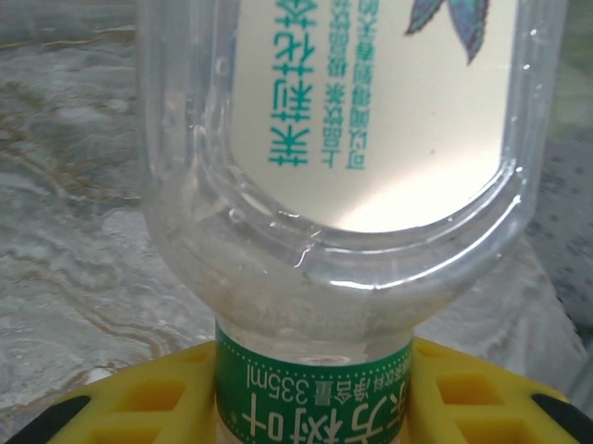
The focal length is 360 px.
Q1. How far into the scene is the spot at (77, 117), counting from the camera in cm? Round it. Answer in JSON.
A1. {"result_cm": 31}

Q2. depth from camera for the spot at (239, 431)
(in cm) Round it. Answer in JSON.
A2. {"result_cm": 7}

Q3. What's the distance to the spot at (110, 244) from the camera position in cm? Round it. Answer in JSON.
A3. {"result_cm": 29}

